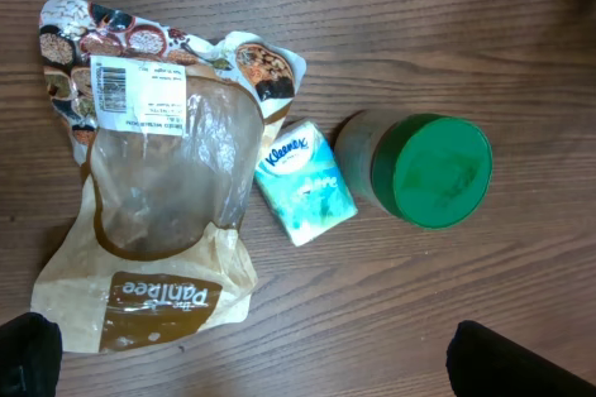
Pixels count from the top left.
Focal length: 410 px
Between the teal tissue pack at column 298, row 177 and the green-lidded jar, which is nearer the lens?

The green-lidded jar.

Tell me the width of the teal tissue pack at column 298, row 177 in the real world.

2.1 inches.

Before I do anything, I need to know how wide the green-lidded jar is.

2.4 inches.

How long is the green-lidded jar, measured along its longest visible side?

3.8 inches.

